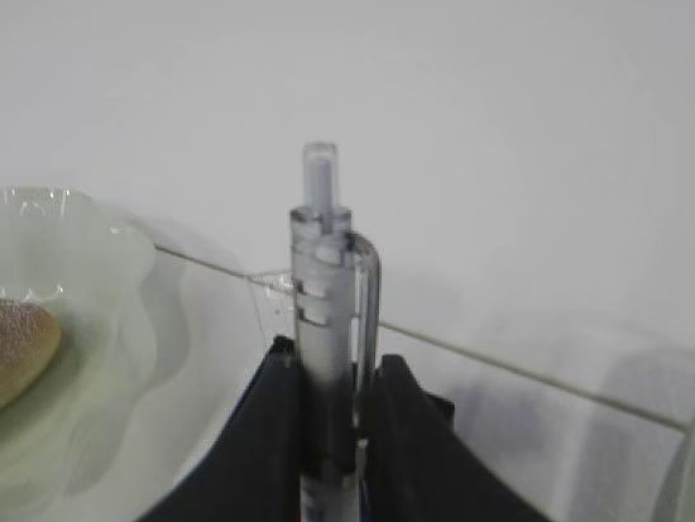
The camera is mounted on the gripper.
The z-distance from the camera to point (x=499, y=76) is 49.1 centimeters.
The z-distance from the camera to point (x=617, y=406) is 32.2 centimeters.
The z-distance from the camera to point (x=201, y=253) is 41.2 centimeters.
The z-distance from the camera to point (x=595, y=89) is 46.9 centimeters.
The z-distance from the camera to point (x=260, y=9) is 59.0 centimeters.
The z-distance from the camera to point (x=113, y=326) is 36.6 centimeters.
